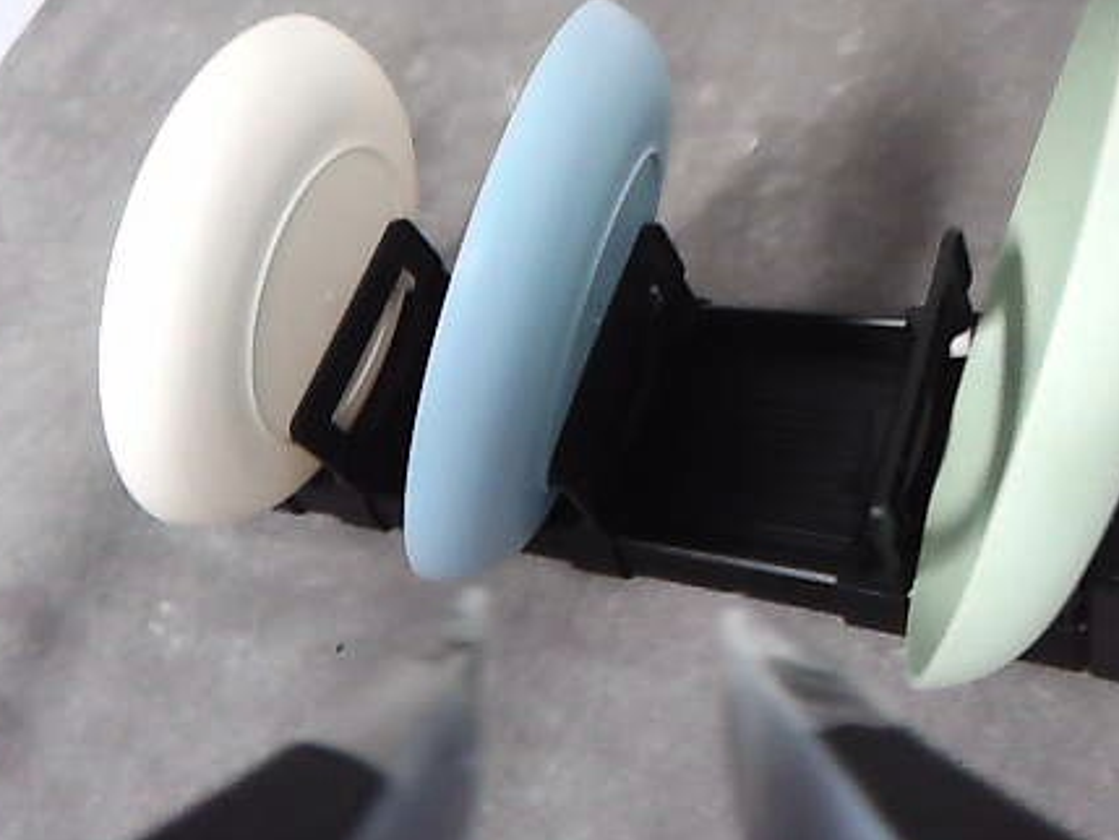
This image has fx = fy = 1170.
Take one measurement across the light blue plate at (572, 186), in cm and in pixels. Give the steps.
Actual size: about 17.8 cm
Edges: (432, 578), (633, 18)
Size in pixels = sqrt((633 - 432)^2 + (578 - 18)^2) = 595 px
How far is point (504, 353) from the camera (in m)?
0.306
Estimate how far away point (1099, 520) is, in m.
0.241
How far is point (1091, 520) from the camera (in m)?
0.240
